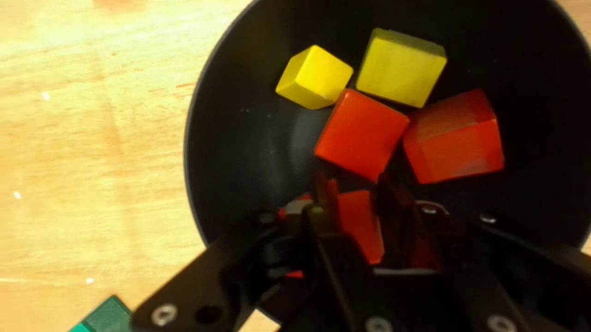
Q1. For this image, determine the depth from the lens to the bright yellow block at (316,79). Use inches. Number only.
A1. 6.4

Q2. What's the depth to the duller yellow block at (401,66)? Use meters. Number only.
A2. 0.161

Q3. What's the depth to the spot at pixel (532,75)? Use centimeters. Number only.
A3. 15.2

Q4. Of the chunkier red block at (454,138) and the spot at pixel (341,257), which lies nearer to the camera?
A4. spot at pixel (341,257)

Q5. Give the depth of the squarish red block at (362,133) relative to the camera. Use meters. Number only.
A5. 0.162

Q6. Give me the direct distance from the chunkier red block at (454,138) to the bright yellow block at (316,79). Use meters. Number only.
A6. 0.070

